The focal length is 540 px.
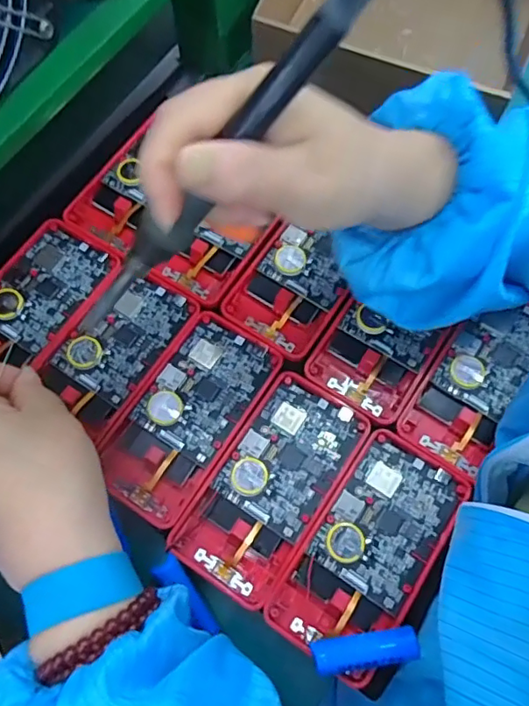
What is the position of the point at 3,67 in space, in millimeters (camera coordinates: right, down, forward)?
(-133, -145, 275)

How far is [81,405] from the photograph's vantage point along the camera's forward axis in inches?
12.50

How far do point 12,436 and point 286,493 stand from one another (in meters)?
0.146

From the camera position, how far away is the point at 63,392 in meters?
0.311

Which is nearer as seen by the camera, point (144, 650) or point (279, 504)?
point (144, 650)

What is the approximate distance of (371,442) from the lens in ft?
1.019

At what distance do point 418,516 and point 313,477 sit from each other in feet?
0.198

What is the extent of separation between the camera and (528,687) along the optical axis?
0.178 metres

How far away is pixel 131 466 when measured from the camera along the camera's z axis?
310 mm

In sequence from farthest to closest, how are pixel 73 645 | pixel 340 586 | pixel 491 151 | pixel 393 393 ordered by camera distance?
pixel 393 393 > pixel 340 586 > pixel 491 151 > pixel 73 645

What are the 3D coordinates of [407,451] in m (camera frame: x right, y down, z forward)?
(0.082, 0.057, 0.310)

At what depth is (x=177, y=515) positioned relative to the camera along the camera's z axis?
0.293 meters

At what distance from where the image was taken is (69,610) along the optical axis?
0.216 m

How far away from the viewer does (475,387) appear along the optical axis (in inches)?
12.64

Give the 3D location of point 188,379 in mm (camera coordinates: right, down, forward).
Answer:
(-46, 16, 323)

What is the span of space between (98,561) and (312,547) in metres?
0.117

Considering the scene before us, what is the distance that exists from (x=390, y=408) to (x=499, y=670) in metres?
0.157

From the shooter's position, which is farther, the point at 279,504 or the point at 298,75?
the point at 279,504

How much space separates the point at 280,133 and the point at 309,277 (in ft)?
0.489

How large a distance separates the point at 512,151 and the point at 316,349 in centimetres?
14.9

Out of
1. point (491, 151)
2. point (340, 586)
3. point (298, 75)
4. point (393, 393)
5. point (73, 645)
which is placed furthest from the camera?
point (393, 393)

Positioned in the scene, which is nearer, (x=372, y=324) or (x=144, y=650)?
(x=144, y=650)

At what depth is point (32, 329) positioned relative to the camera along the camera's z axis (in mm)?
335
